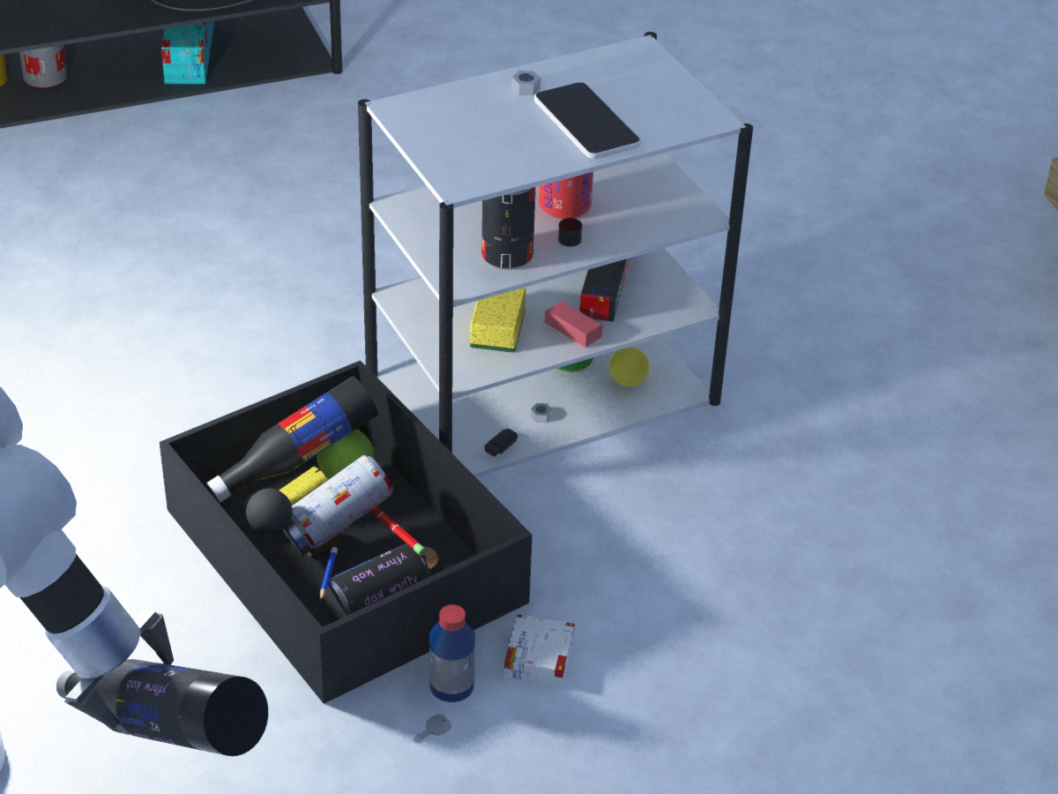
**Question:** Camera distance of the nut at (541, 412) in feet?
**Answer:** 9.2 ft

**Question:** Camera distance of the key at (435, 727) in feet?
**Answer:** 7.8 ft

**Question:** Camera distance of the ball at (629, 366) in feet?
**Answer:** 9.3 ft

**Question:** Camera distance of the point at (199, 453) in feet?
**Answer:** 8.6 ft

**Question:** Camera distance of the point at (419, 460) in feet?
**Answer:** 8.7 ft

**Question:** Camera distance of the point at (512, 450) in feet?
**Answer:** 9.0 ft

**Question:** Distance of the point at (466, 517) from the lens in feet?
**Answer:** 8.5 ft

